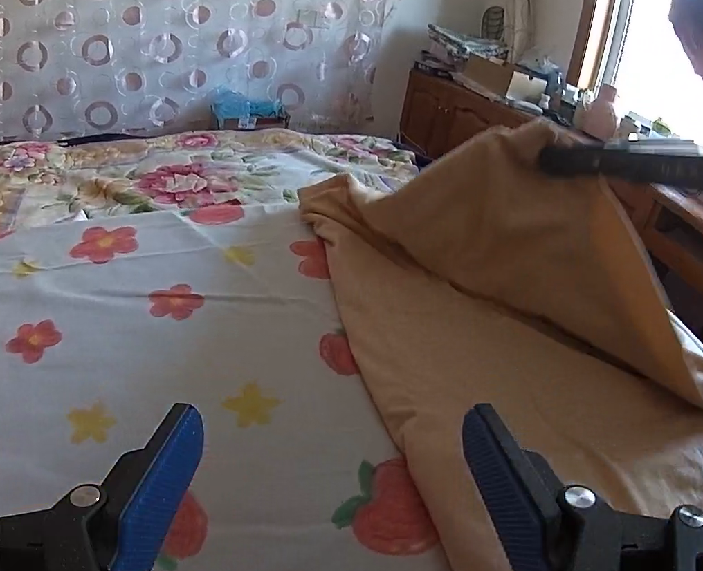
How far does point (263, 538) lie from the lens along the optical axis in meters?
0.14

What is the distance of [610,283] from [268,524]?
23.3 cm

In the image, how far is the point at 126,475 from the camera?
2.92 inches

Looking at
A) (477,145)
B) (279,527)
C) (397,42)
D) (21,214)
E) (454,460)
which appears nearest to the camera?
(279,527)

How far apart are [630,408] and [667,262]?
1.15 m

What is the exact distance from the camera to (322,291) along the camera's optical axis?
0.27m

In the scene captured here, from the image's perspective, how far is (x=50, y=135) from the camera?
1502mm

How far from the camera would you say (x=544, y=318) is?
0.897 feet

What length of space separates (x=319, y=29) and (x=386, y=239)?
1.86 m

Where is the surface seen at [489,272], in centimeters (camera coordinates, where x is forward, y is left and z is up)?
(27.5, -9.2, 0.9)

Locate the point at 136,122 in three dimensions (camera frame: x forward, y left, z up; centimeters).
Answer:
(166.5, 96.1, 75.5)

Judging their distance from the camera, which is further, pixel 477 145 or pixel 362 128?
pixel 362 128

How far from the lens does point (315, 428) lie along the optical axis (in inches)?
7.19

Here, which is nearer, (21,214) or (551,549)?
(551,549)

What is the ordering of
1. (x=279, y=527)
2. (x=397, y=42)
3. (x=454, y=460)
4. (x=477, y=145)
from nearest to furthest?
1. (x=279, y=527)
2. (x=454, y=460)
3. (x=477, y=145)
4. (x=397, y=42)

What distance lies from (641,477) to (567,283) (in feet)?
0.43

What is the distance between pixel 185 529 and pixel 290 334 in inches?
4.73

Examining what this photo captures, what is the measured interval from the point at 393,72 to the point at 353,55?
253 mm

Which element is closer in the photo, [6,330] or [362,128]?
[6,330]

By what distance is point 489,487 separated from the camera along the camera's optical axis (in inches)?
3.57

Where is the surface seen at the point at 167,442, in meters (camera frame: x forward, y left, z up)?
(0.088, 0.043, -0.036)

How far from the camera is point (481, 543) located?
138 mm

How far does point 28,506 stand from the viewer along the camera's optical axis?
0.12m
